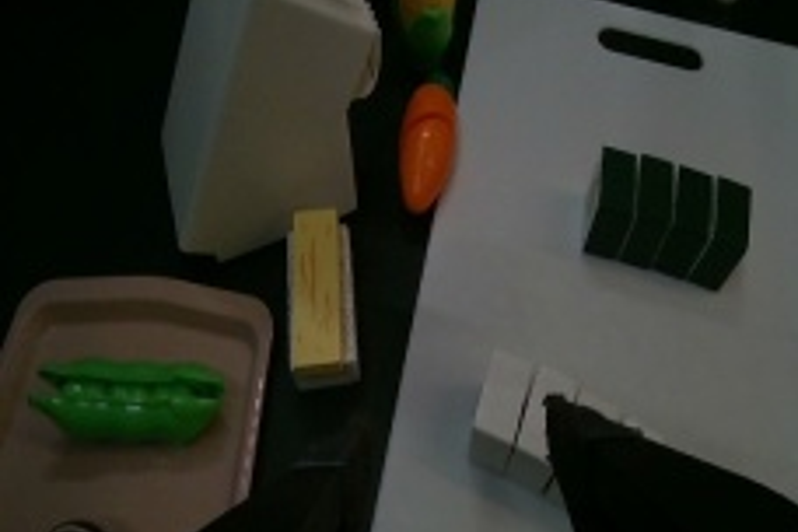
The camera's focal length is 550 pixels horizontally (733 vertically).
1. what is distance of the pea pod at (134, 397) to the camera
~29.6 cm
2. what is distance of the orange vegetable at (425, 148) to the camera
~35.0 cm
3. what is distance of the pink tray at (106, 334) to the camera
~33.3 cm
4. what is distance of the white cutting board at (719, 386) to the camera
~33.5 cm
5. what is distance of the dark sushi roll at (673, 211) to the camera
~32.5 cm
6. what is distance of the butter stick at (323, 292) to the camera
~31.1 cm
